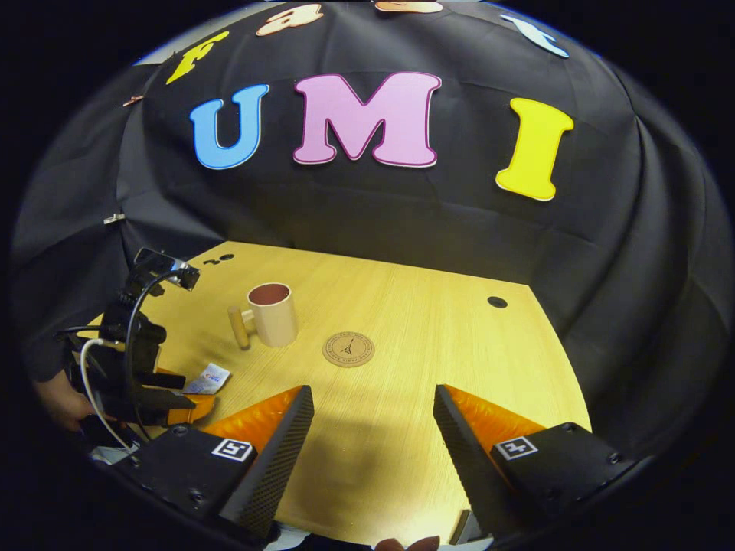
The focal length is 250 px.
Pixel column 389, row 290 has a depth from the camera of 58.8 cm.
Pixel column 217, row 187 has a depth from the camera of 67.9 cm.
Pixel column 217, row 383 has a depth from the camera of 29.6 cm.
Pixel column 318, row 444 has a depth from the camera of 22.9 cm.
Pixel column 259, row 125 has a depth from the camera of 51.8 cm.
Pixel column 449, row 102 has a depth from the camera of 41.0 cm.
